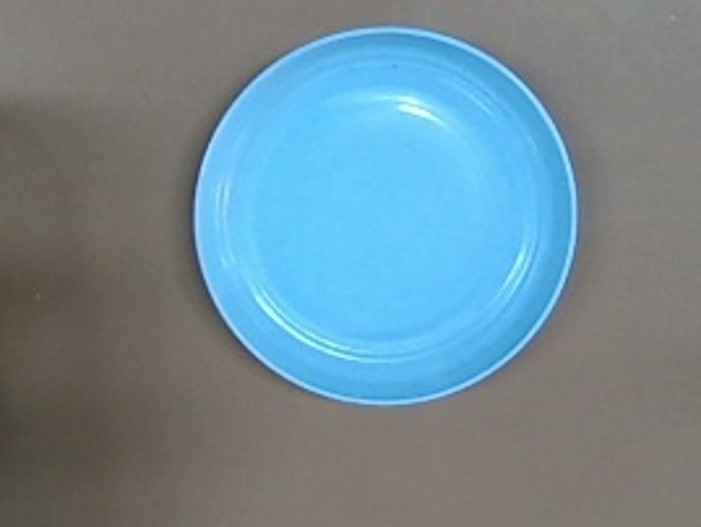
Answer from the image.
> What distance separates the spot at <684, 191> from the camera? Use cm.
55.5 cm
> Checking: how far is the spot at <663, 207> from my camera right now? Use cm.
55.6 cm
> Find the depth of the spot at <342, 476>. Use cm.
57.6 cm
